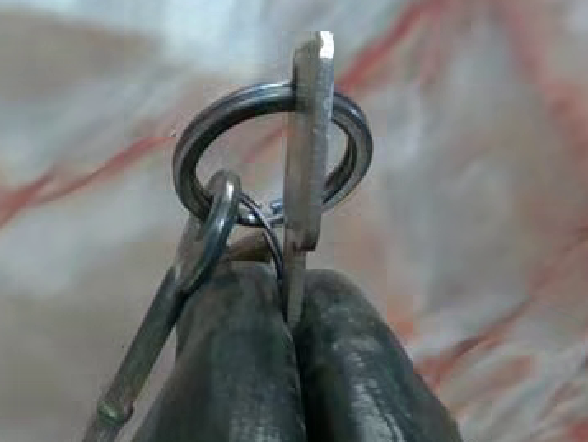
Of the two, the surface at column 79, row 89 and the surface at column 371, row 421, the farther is the surface at column 79, row 89.
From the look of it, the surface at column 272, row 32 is 9.5 inches from the camera.
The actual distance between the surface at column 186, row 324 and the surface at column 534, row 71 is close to 10.0 inches.
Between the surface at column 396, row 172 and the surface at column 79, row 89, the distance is 5.3 inches.
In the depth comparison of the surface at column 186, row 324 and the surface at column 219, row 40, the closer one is the surface at column 186, row 324.
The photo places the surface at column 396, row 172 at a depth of 11.1 inches.
